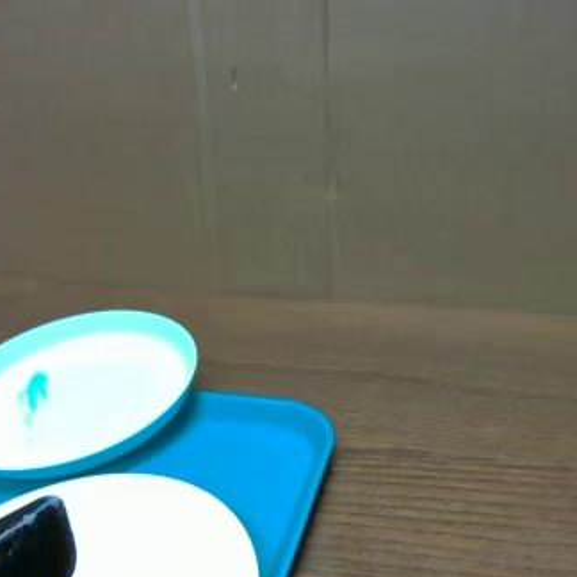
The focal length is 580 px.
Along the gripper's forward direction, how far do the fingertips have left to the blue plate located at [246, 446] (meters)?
Around 0.265 m.
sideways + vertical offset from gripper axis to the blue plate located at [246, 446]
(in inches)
2.9 in to the left / 7.2 in down.
